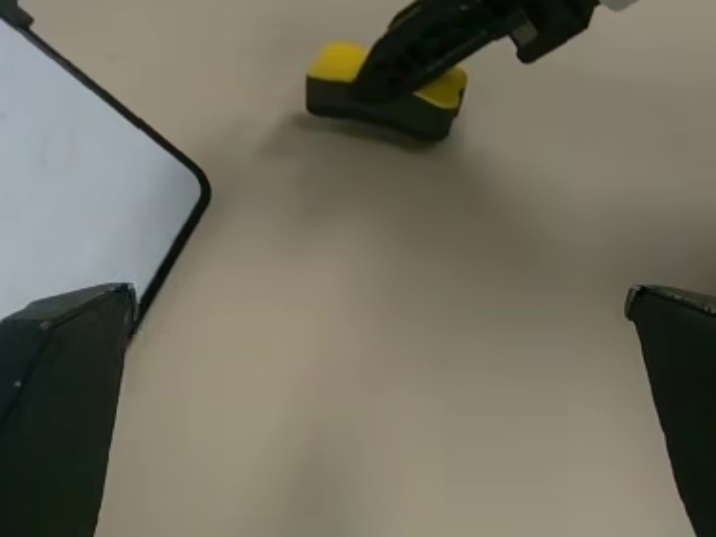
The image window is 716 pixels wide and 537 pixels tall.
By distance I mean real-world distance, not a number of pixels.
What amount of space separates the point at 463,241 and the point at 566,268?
1.59 inches

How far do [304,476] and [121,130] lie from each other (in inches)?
5.97

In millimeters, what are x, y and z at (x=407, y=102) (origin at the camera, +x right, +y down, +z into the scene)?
(21, -73, 330)

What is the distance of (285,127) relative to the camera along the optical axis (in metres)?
0.356

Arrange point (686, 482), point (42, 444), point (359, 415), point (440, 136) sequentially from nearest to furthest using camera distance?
point (42, 444) < point (686, 482) < point (359, 415) < point (440, 136)

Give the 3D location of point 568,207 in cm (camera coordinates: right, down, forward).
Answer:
(8.6, -2.5, 31.8)

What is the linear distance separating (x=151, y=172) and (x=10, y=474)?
0.236 m

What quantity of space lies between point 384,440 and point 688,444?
15.0 cm

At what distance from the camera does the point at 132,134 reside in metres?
0.291

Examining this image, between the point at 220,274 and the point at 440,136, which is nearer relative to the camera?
the point at 220,274

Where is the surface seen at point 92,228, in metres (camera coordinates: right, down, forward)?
(-0.092, -0.014, 0.256)

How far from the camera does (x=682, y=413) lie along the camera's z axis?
3.63 inches

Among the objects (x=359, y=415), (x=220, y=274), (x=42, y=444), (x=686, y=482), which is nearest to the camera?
(x=42, y=444)

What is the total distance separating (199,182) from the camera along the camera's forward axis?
0.303m

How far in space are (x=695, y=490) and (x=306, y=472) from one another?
0.496 feet

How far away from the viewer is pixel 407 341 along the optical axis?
0.264 metres

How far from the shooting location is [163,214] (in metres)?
0.282

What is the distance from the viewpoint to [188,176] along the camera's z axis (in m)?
0.300

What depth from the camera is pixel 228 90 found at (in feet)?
1.240

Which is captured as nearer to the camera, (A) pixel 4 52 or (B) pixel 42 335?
(B) pixel 42 335

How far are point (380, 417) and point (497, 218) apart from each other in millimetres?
110

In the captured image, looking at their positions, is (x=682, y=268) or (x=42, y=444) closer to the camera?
(x=42, y=444)

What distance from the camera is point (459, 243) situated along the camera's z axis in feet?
0.990
